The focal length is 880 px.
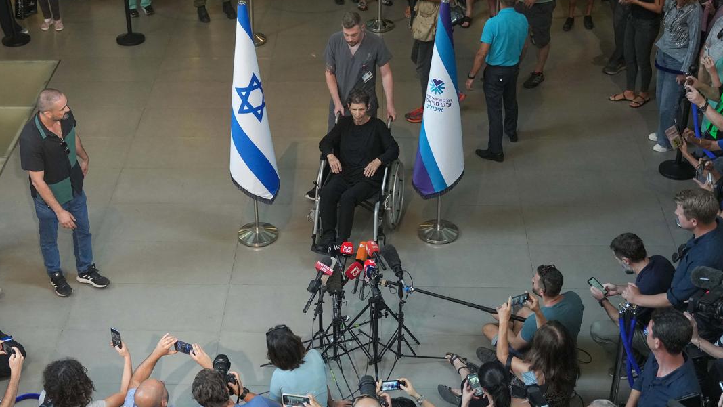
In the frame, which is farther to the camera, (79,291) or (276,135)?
(276,135)

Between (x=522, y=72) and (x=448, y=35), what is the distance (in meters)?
2.99

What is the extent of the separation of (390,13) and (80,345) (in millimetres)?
5572

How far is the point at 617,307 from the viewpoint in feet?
18.6

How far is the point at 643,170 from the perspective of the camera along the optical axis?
7.08 meters

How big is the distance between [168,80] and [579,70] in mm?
3960

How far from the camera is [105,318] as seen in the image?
18.5ft

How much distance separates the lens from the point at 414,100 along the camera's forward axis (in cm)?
800

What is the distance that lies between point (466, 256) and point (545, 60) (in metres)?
3.15

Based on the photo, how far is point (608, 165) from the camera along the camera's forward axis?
716 centimetres

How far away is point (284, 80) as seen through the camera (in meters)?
8.38

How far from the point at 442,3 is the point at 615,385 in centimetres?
258

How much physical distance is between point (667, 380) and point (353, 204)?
2.53 metres

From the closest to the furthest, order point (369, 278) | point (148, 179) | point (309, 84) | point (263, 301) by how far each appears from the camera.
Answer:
point (369, 278) < point (263, 301) < point (148, 179) < point (309, 84)

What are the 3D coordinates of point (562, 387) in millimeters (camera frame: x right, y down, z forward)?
(992, 907, 4327)

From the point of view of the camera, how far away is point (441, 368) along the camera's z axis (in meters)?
5.26

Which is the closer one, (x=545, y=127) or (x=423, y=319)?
(x=423, y=319)

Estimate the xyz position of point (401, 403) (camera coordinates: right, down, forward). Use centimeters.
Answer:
(19, 94, 413)

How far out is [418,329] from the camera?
5.55m

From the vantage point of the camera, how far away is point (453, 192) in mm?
6847

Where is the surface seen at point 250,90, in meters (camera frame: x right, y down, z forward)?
(-0.73, -0.74, 5.80)

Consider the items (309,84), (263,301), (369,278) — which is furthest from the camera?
(309,84)

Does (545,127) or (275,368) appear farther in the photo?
(545,127)
